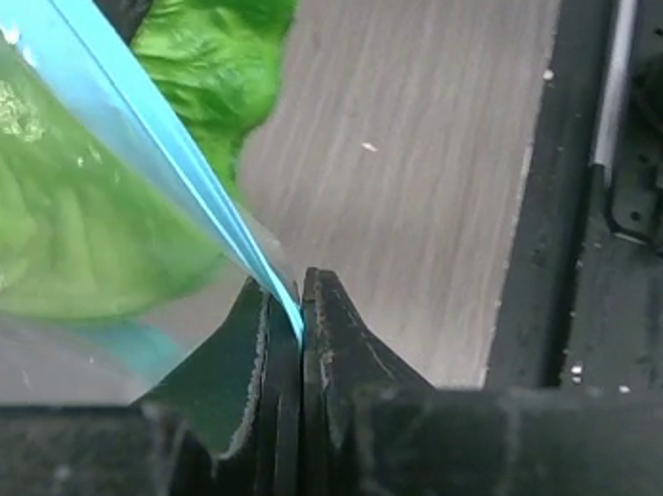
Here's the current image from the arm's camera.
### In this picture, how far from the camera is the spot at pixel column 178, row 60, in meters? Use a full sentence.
The camera sees the spot at pixel column 178, row 60 at a depth of 0.164 m.

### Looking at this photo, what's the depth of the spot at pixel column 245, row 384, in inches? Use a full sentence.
The z-distance from the camera to the spot at pixel column 245, row 384 is 3.5 in.

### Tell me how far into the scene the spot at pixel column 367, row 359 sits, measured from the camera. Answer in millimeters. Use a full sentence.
Seen from the camera, the spot at pixel column 367, row 359 lies at a depth of 98 mm.

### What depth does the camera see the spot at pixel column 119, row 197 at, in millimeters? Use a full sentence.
The depth of the spot at pixel column 119, row 197 is 149 mm.

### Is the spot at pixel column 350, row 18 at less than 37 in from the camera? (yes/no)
Yes.

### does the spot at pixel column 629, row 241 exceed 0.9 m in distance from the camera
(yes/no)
No.

